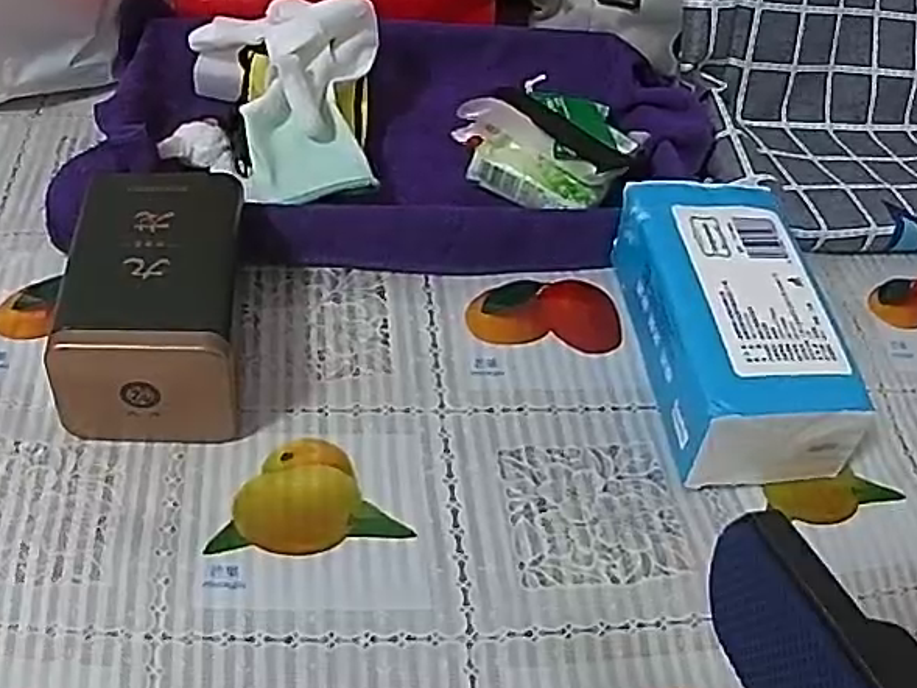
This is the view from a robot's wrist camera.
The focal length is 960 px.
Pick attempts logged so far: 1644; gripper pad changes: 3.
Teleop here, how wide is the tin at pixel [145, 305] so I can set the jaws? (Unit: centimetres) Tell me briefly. The physical width of the tin at pixel [145, 305] comes out to 7.9 centimetres.
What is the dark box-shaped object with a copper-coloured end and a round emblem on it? A tin
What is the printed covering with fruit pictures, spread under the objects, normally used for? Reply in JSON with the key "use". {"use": "covering and protecting a table"}
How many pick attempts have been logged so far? So far, 1644 pick attempts have been logged.
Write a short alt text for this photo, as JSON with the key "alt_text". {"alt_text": "A dark box and a blue packet on a fruit-print cloth, in front of a purple fabric holder with assorted items inside"}
